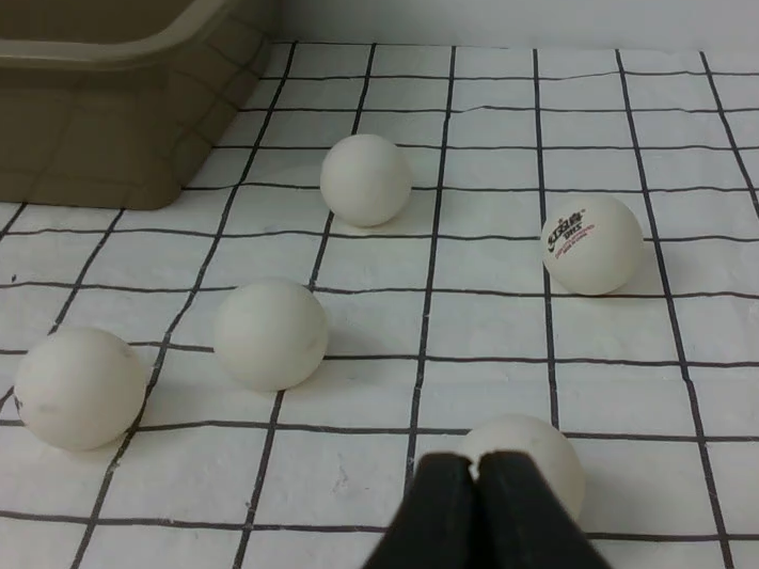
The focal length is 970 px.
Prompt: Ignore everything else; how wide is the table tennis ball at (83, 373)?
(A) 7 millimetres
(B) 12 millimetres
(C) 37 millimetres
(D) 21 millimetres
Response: C

